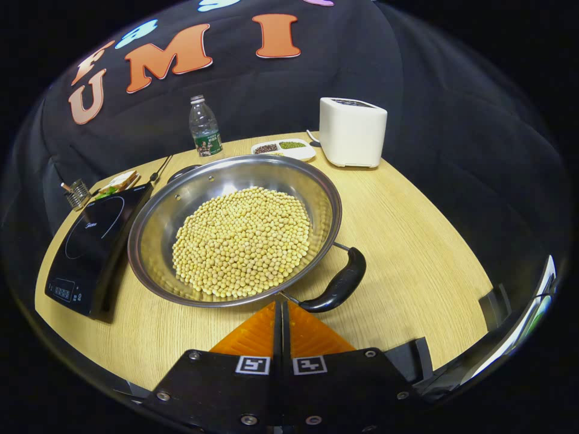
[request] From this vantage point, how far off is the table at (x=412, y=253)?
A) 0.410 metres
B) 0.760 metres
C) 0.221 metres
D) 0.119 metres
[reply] C)
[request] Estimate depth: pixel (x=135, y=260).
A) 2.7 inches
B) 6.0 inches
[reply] B)
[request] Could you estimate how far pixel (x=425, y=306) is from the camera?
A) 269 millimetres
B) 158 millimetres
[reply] B)
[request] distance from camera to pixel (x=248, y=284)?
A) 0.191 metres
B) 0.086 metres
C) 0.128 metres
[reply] A)
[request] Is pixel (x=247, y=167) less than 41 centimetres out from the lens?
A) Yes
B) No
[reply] A)
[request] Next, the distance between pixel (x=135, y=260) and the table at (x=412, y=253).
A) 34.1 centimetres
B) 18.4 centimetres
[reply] A)
